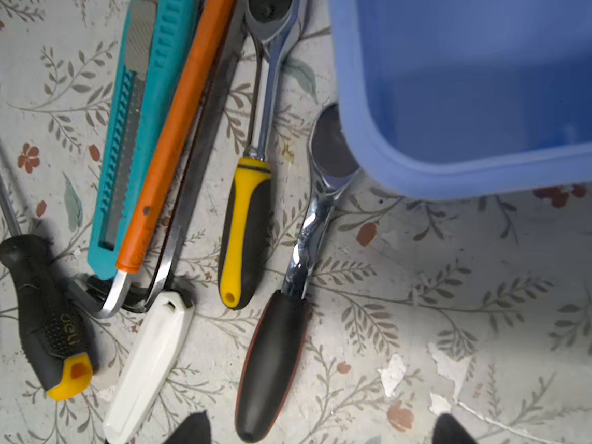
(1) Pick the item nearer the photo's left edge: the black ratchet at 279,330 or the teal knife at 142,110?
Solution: the teal knife
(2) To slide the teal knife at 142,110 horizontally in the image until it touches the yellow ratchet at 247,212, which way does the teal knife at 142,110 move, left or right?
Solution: right
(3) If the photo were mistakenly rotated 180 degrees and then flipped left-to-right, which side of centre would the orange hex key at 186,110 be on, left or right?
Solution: left
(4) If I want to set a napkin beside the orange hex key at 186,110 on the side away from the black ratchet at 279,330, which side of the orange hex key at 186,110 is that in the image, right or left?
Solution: left
